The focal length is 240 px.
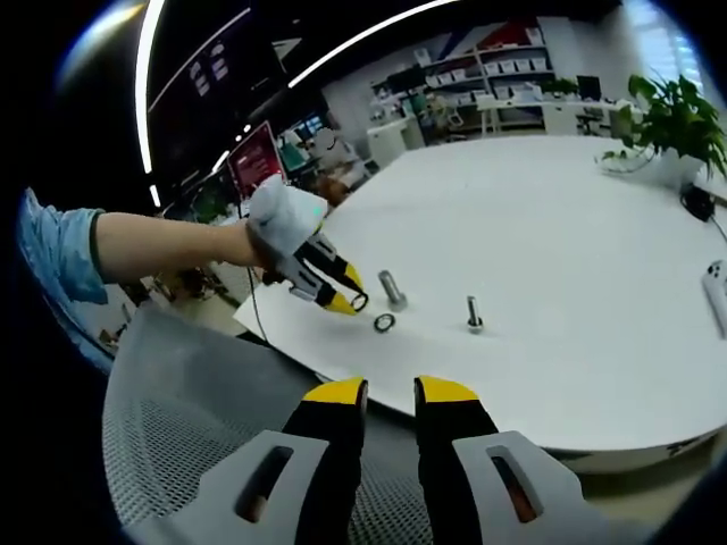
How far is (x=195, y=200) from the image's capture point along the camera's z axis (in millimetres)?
3887

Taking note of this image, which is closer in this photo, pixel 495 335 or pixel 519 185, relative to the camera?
pixel 495 335

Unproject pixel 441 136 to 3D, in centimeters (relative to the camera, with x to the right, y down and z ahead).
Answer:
(120.0, -268.7, 410.1)

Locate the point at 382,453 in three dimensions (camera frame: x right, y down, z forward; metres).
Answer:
(0.002, 0.195, 0.207)

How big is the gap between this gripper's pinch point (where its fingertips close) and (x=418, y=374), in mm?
168

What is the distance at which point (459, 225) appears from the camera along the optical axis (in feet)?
1.583

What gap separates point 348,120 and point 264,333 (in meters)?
5.561

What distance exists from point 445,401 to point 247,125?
596.6cm

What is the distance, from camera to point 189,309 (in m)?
3.420

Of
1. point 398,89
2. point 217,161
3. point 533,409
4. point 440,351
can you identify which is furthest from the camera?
point 217,161

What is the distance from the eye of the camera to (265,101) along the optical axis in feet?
12.712

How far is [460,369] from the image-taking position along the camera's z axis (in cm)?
25.7

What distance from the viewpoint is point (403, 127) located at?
365.6 centimetres

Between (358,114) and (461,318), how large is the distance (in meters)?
5.639

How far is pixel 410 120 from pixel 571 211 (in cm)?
422.9

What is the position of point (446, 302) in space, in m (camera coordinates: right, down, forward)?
(0.098, 0.044, 0.346)

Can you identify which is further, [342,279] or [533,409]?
[342,279]

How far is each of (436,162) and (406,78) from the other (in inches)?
144.29

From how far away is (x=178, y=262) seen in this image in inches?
8.83

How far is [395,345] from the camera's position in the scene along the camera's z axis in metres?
0.323

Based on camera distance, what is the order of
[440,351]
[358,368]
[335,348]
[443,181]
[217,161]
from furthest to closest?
1. [217,161]
2. [443,181]
3. [335,348]
4. [358,368]
5. [440,351]

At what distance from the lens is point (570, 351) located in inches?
8.04

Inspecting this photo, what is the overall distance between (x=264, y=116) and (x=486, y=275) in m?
5.817

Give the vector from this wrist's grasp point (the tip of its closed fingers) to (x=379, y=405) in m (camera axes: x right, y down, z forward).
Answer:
(-0.012, 0.107, 0.135)

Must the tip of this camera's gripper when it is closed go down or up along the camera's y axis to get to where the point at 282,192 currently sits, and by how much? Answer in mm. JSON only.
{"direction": "up", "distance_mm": 131}

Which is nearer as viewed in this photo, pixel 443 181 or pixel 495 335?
pixel 495 335

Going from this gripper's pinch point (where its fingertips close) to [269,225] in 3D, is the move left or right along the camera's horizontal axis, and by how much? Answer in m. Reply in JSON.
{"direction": "left", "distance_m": 0.116}
